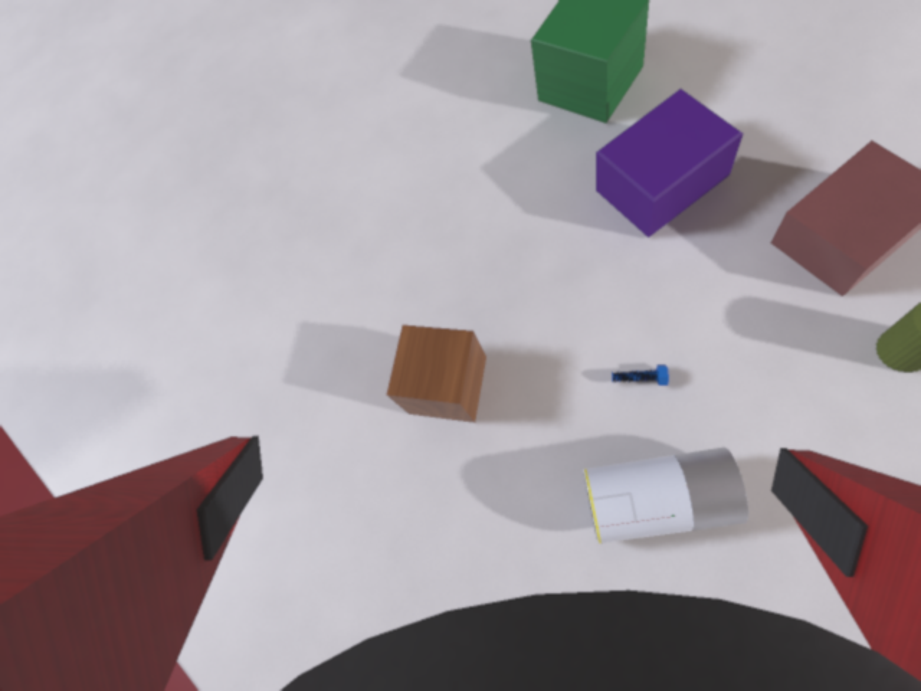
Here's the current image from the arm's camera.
lateral correction for the block at pixel (667, 161): right by 7.0 centimetres
tool-frame up/down offset to the block at pixel (667, 161): up by 5.1 centimetres
the cube at pixel (438, 373) depth: 22.2 centimetres
fingertip offset to the battery: right by 5.7 centimetres, down by 5.3 centimetres and forward by 7.0 centimetres
the block at pixel (854, 218) alignment move from the tool axis: right by 13.4 centimetres and up by 3.2 centimetres
the bolt vs the cube at pixel (589, 55) gripper proximity: the bolt
